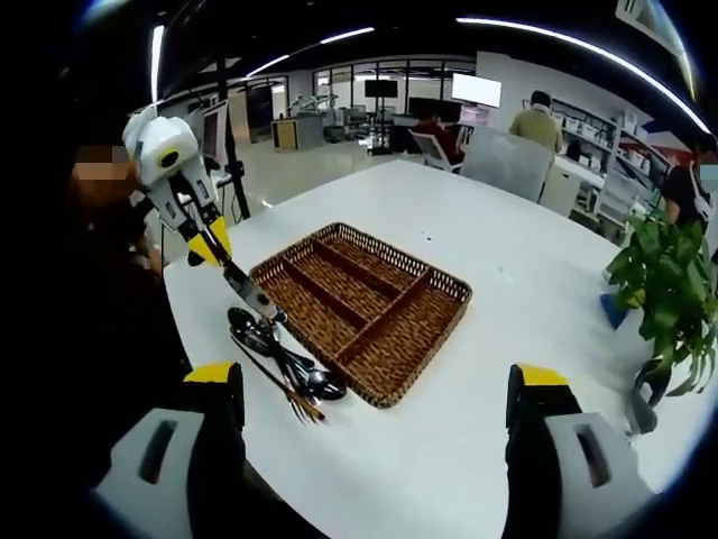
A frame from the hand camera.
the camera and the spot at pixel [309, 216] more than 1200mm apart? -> Nope.
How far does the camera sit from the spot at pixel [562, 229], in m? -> Approximately 0.677m.
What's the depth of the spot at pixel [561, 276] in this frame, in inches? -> Approximately 18.9in.
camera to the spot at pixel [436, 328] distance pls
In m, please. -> Approximately 0.380m.
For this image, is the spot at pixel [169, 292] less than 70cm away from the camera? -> Yep.
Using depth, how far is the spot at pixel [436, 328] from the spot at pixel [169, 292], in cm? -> Approximately 62.1cm.
